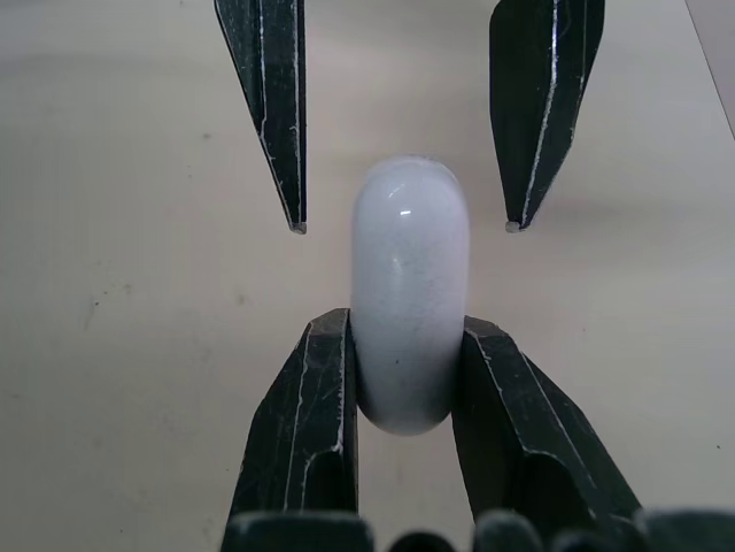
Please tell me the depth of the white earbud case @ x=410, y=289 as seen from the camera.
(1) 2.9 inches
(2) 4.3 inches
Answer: 1
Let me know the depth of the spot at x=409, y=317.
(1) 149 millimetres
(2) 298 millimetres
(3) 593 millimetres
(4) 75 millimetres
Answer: 4
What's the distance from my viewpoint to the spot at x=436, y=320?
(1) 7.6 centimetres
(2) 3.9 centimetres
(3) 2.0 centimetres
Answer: 1
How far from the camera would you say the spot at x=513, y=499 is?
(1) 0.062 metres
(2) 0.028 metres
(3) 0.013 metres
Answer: 1
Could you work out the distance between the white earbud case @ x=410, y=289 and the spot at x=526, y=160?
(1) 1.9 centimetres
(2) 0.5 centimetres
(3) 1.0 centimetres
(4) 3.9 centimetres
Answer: 4
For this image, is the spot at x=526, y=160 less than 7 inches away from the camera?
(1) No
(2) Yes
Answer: 2
